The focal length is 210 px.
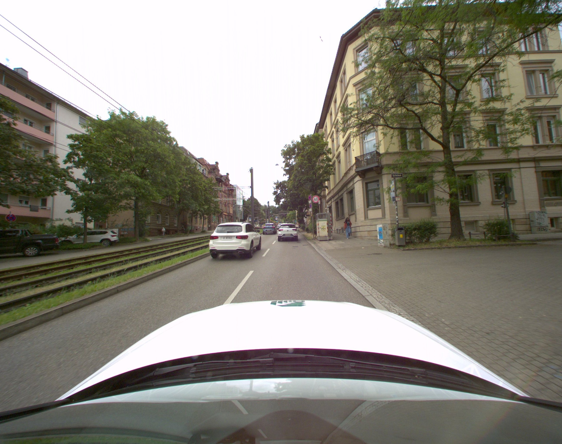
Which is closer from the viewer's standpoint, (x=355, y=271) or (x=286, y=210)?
(x=355, y=271)

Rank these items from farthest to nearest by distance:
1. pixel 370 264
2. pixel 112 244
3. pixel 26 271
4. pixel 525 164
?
1. pixel 112 244
2. pixel 525 164
3. pixel 26 271
4. pixel 370 264

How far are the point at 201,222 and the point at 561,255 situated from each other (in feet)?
191

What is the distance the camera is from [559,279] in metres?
4.33

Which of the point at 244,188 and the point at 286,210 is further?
the point at 286,210

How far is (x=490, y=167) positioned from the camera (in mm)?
14174

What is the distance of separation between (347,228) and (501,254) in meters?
9.38

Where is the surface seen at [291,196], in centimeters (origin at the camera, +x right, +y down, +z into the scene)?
(106, -384, 3431)

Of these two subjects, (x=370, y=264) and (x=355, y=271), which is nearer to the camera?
(x=355, y=271)

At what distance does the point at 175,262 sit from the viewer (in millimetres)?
7981

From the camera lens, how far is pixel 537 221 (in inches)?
525

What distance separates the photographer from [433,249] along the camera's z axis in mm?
9357

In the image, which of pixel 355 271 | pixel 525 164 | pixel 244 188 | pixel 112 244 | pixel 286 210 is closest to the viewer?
pixel 355 271

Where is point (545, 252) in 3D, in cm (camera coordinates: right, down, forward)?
(913, 109, 736)

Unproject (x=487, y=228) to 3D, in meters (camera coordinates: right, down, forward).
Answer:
(10.09, 0.37, 10.45)

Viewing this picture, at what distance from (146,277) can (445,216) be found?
16624 millimetres

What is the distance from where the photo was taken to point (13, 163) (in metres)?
11.5

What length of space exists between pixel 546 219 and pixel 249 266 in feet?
61.5

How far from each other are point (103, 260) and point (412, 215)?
17513 mm

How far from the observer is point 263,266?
7.78m

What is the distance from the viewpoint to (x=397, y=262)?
7.20m

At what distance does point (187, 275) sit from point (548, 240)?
16.8 m

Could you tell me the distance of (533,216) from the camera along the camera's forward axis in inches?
530
